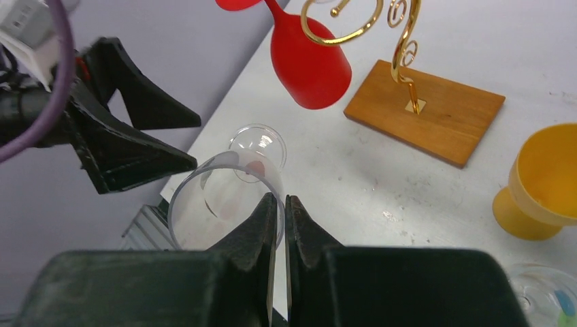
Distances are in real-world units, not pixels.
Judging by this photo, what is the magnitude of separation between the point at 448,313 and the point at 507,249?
448 mm

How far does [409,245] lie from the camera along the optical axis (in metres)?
0.427

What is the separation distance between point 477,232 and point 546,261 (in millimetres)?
75

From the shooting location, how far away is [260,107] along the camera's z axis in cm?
65.2

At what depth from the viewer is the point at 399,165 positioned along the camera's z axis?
0.474 m

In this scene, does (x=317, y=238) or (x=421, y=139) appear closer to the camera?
(x=317, y=238)

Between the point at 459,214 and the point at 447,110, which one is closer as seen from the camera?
the point at 459,214

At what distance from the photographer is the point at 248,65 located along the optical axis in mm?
718

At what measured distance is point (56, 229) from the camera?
57.5cm

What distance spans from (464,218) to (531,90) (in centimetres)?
21.5

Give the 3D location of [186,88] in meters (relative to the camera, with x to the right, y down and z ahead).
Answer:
(-0.221, -0.165, 0.649)

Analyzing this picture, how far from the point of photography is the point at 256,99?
2.187 feet

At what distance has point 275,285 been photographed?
492 millimetres

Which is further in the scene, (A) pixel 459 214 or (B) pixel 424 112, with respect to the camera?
(B) pixel 424 112

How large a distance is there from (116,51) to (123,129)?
0.103 metres

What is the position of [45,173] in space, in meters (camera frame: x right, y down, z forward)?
(-0.429, 0.018, 0.519)

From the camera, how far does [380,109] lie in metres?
0.503

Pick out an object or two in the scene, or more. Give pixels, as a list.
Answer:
- red wine glass [309, 68]
- yellow glass [537, 184]
